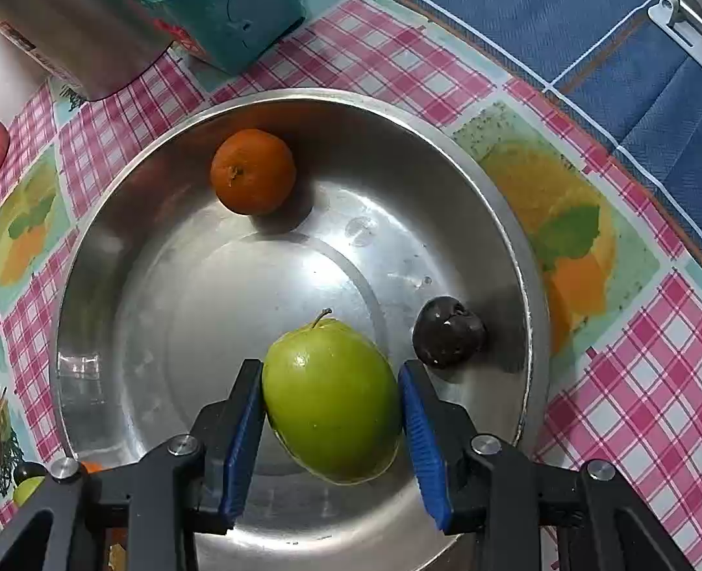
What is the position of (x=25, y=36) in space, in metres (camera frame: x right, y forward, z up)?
(-0.229, 0.167, 0.175)

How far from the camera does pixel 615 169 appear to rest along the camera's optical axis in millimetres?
156

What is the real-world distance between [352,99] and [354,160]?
0.029m

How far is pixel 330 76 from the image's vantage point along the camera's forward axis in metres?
0.204

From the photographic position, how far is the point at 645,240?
0.478 feet

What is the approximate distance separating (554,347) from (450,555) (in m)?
0.091

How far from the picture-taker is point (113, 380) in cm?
18.6

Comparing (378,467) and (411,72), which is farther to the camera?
(411,72)

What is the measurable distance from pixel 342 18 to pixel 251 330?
7.81 inches

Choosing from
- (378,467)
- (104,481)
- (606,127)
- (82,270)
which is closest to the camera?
(104,481)

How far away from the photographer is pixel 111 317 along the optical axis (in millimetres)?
192

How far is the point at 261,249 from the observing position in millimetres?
189

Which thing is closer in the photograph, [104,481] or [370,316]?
[104,481]

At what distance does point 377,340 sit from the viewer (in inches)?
6.55

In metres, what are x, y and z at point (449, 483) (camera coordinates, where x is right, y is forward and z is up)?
(0.020, 0.072, -0.040)

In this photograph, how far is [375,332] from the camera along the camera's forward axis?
16.7 cm

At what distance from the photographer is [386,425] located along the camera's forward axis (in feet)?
0.345

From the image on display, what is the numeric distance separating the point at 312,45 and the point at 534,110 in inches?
5.41

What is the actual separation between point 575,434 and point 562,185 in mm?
109

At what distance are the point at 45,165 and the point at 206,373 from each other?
0.248m

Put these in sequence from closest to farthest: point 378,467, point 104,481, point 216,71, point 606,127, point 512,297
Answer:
point 104,481 < point 378,467 < point 512,297 < point 606,127 < point 216,71

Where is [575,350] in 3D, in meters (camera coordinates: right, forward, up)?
(0.093, 0.146, -0.028)

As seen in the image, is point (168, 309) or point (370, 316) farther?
point (168, 309)
